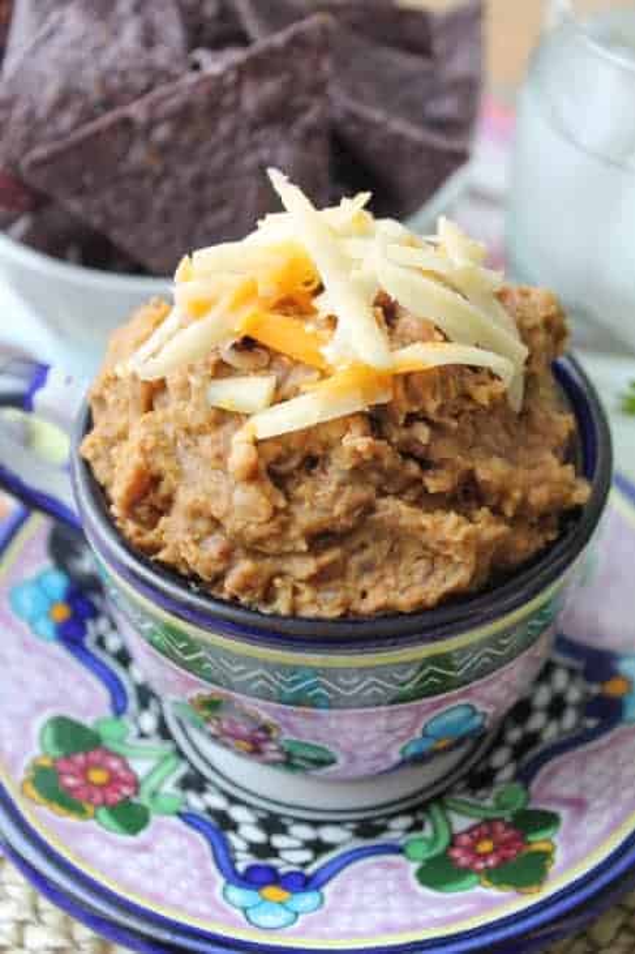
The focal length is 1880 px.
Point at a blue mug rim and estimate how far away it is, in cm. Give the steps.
Pixel: (361, 628)
Edges: (119, 576), (599, 518)
Span in pixels = √((599 - 119)² + (576 - 518)²) = 483 px
True span ≈ 8.2 cm
Depth = focal length × true span / span in pixels = 1880 × 8.2 / 483 = 31.9 cm
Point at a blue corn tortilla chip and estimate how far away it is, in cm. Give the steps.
Pixel: (200, 151)
Edges: (74, 213), (326, 87)
Span in pixels = √((326 - 74)² + (213 - 87)²) = 282 px
True span ≈ 6.7 cm
Depth = focal length × true span / span in pixels = 1880 × 6.7 / 282 = 44.7 cm
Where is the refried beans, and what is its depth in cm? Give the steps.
Pixel: (342, 476)
Edges: (96, 476), (575, 471)
Span in pixels = √((575 - 96)² + (476 - 471)²) = 479 px
True span ≈ 8.1 cm
Depth = focal length × true span / span in pixels = 1880 × 8.1 / 479 = 31.8 cm
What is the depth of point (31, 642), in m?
0.387
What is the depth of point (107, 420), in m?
0.333
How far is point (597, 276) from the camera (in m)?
0.486
